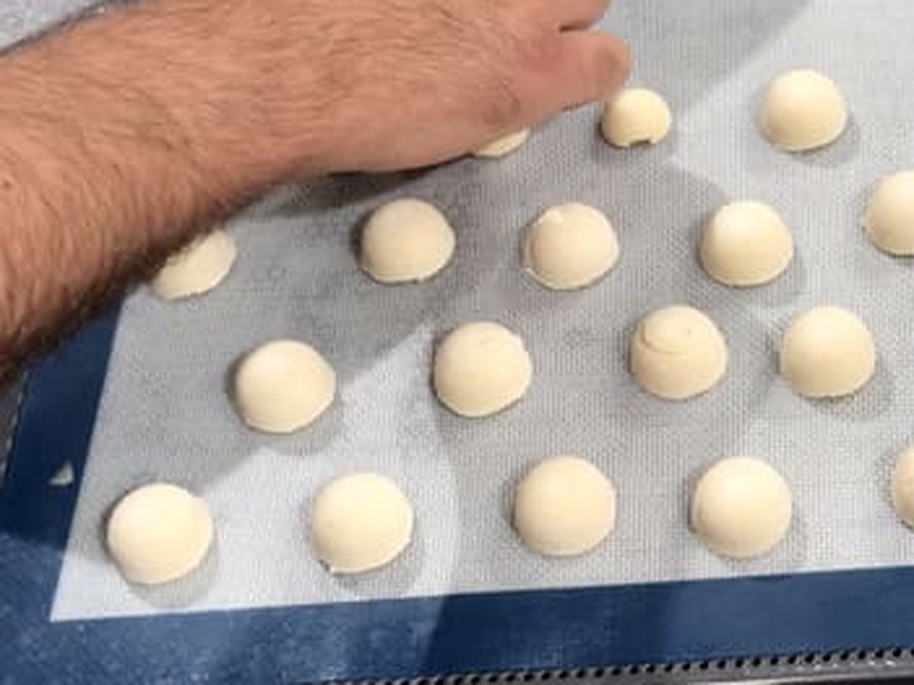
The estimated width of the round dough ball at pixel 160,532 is 1.2 in.
